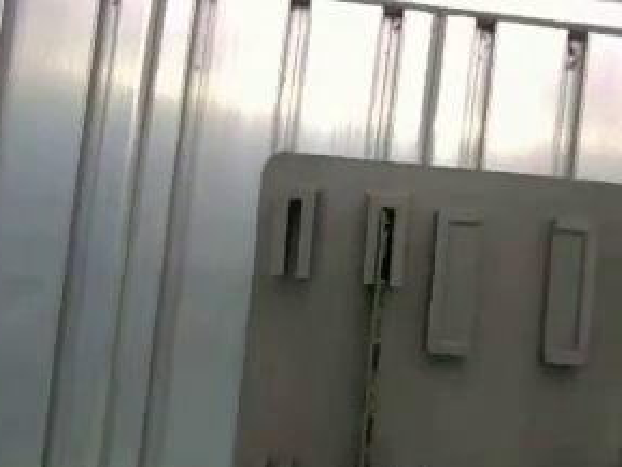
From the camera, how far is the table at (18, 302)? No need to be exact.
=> Close to 36 centimeters.
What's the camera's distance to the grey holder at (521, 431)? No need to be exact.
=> The depth is 35 centimeters.
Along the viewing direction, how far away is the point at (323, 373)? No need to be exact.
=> I'd estimate 35 centimeters.
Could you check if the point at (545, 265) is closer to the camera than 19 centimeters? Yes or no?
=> No.
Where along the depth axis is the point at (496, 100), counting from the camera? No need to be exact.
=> Depth: 36 centimeters.
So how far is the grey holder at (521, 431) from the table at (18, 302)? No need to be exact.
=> roughly 21 centimeters
